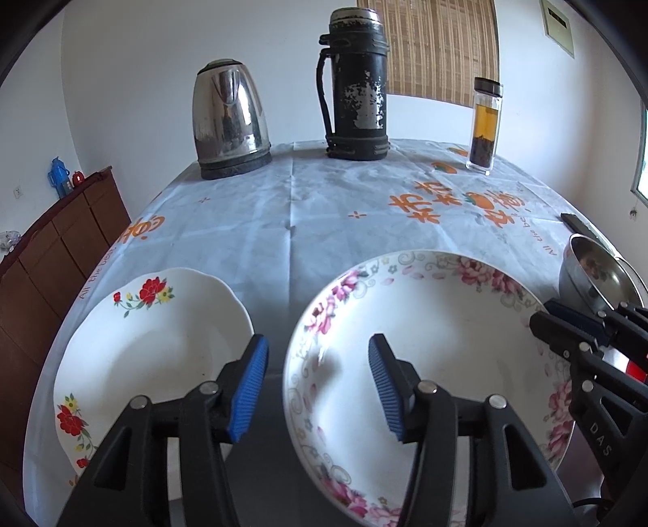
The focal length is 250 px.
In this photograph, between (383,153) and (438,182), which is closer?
(438,182)

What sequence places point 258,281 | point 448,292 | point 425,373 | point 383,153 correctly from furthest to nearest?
point 383,153 → point 258,281 → point 448,292 → point 425,373

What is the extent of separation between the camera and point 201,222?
0.980 ft

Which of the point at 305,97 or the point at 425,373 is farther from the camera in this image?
the point at 305,97

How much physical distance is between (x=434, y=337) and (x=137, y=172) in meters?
2.35

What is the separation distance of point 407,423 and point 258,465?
0.09 metres

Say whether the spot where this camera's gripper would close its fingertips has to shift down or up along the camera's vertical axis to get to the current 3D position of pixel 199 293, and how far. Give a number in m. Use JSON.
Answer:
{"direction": "up", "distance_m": 0.023}

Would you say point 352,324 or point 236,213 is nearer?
point 352,324

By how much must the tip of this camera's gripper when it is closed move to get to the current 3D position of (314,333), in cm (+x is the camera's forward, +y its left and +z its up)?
(0.1, 0.1, 0.5)

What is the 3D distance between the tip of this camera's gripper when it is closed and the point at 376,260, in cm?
6.7

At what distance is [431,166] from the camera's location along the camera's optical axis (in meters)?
0.42

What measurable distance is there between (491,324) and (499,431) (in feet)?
0.40

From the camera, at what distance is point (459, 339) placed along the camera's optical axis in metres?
0.15

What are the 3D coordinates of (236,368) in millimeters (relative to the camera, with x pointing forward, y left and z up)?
(88, 31, -35)

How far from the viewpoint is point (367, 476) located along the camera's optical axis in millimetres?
87

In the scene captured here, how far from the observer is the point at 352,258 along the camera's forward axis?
223 mm

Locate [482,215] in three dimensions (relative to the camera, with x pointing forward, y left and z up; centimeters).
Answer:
(27.5, -22.7, 8.4)

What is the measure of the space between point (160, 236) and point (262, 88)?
1.57 m

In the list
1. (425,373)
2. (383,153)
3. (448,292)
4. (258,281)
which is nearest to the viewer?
(425,373)

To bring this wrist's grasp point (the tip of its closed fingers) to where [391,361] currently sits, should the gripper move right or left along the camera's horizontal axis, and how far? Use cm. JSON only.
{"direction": "right", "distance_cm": 3.0}

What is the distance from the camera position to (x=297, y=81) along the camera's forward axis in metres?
1.25

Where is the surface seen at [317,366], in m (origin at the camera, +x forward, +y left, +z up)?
(0.126, 0.000, -0.047)

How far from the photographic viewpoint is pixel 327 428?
0.10 metres

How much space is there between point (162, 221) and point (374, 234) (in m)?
0.31

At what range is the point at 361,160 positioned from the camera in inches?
17.43

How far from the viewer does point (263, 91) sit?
129.1 centimetres

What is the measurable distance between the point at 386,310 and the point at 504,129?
2.36m
